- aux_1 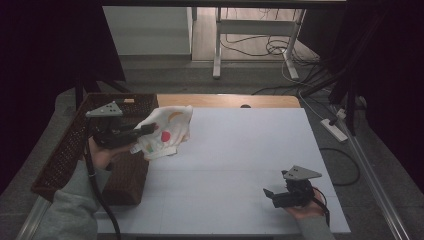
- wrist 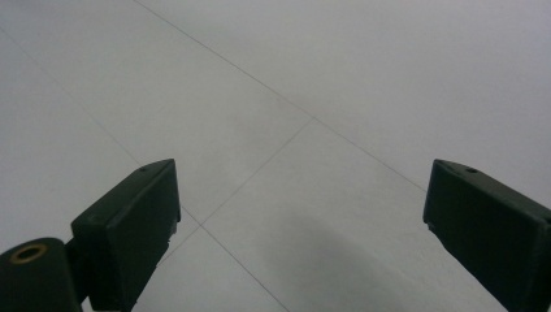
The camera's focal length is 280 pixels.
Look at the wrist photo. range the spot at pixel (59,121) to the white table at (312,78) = 6.4 in
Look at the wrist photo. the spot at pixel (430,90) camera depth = 7.6 in
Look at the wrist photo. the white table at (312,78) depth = 7.7 in
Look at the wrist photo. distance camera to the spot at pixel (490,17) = 9.5 in
